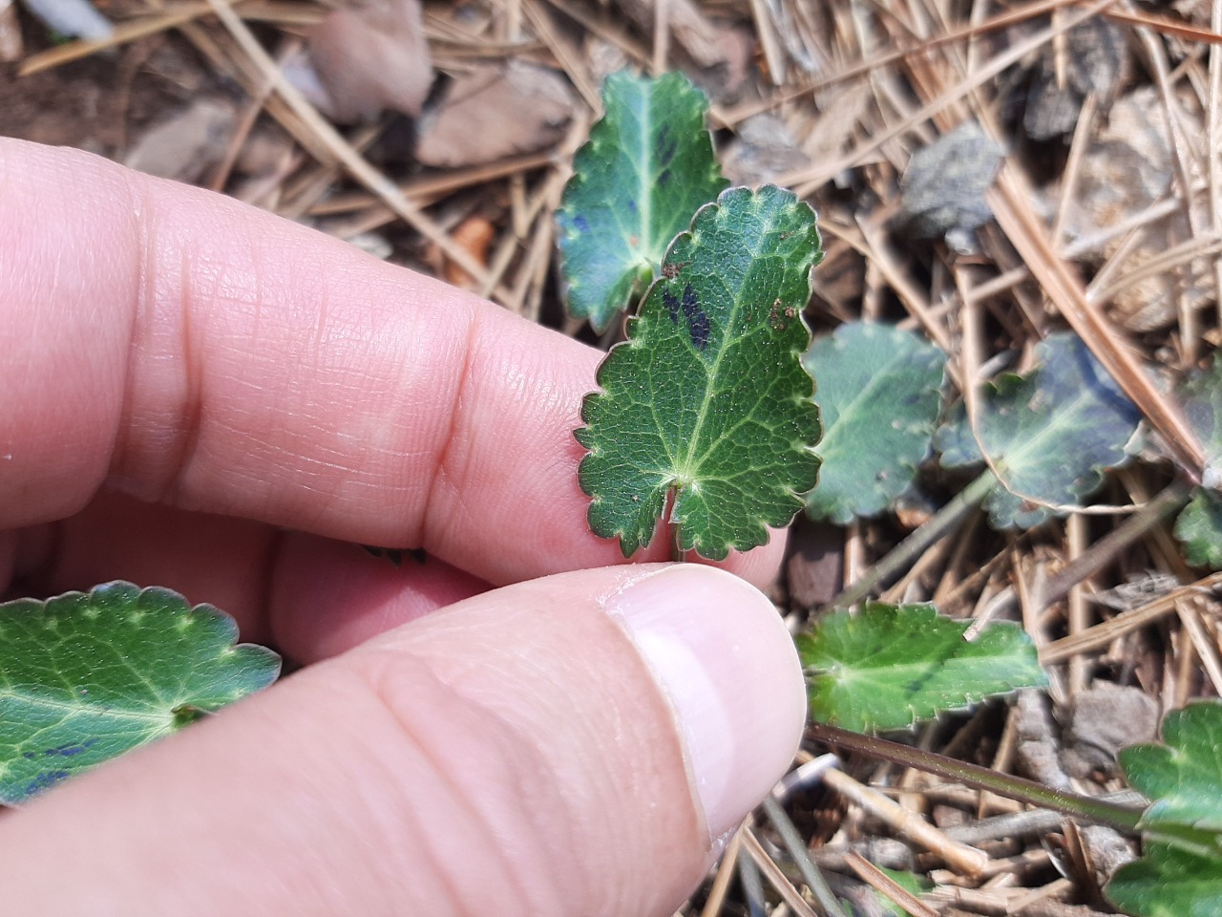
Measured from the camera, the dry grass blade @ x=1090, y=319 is 4.0in away.
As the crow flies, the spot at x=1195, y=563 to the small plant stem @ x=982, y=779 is 1.0in.
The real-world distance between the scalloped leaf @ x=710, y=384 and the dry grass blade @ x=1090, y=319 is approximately 1.6in.
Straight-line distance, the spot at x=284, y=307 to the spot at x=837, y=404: 1.7in.
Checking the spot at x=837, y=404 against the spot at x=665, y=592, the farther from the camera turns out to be the spot at x=837, y=404.
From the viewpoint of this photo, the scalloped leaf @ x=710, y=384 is 3.1in away.
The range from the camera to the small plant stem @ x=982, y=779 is 3.4in.
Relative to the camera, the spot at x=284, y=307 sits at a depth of 3.7in.
